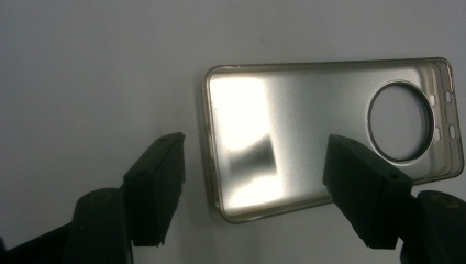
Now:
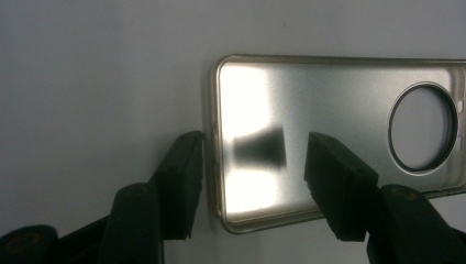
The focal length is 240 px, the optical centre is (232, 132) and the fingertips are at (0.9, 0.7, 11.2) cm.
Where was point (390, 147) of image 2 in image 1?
[372, 141]
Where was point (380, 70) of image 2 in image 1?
[353, 72]
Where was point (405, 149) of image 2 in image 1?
[386, 141]
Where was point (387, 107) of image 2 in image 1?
[363, 105]
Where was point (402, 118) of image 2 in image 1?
[379, 114]
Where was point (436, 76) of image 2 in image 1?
[406, 74]
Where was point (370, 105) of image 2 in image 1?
[348, 104]
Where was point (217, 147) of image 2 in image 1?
[211, 146]
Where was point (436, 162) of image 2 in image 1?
[419, 152]
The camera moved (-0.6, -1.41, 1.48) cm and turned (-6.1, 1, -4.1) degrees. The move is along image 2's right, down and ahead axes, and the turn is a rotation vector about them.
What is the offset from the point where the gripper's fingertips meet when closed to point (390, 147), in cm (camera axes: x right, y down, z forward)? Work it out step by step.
In image 1: (372, 141)
Lens distortion: small
Without the rotation = (372, 141) rotated by (6.1, -1, 4.1) degrees = (366, 125)
Disparity in x = 366 - 390 = -24 px
Pixels from centre = 366 - 232 = 134 px
Depth = (focal length * move right - pixels from centre * move ahead) / disparity = (240 * (-0.6) - 134 * 1.48) / (-24) = (-144 - 198.32) / (-24) = -342.32 / (-24) = 14.3 cm
Right of the camera = (x - centre x) * depth / focal length = (390 - 232) * 14.3 / 240 = 9.4 cm
Down from the camera = (y - centre y) * depth / focal length = (147 - 132) * 14.3 / 240 = 0.9 cm
From the fingertips = (right, down, depth) - fingertips = (9.4, 0.9, 14.3) - (0.9, 0.7, 11.2) = (8.5, 0.2, 3.1) cm
If I closed now, would that point be between the fingertips? no
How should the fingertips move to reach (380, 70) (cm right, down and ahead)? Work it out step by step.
In image 1: (353, 72)
Lens distortion: small
Without the rotation = (353, 72) rotated by (6.1, -1, 4.1) degrees = (356, 54)
Disparity in x = 356 - 380 = -24 px
Pixels from centre = 356 - 232 = 124 px
Depth = (focal length * move right - pixels from centre * move ahead) / disparity = (240 * (-0.6) - 124 * 1.48) / (-24) = (-144 - 183.52) / (-24) = -327.52 / (-24) = 13.6 cm
Right of the camera = (x - centre x) * depth / focal length = (380 - 232) * 13.6 / 240 = 8.4 cm
Down from the camera = (y - centre y) * depth / focal length = (70 - 132) * 13.6 / 240 = -3.5 cm
From the fingertips = (right, down, depth) - fingertips = (8.4, -3.5, 13.6) - (0.9, 0.7, 11.2) = (7.5, -4.2, 2.4) cm
If I closed now, would that point be between the fingertips? no
